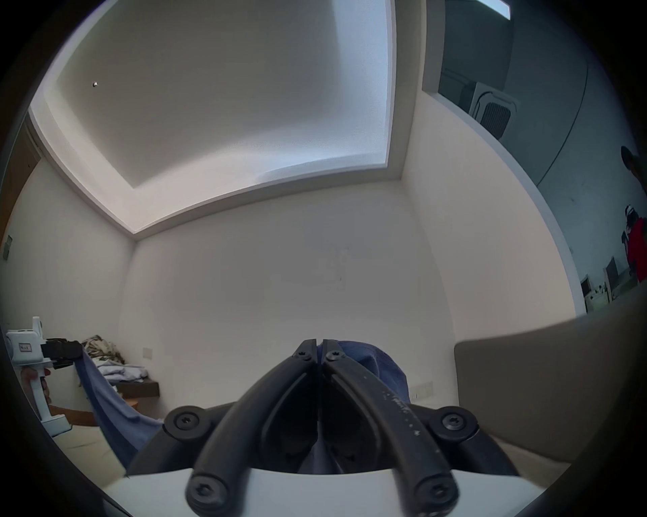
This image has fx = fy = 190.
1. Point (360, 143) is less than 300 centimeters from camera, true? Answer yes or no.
Yes.
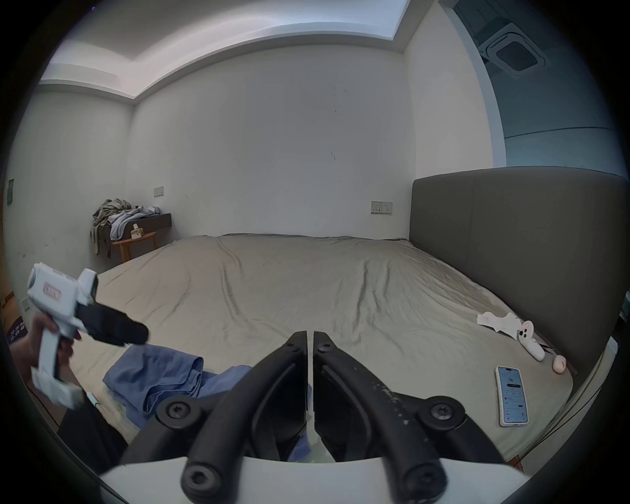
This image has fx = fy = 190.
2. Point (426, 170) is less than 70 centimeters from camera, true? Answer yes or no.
No.
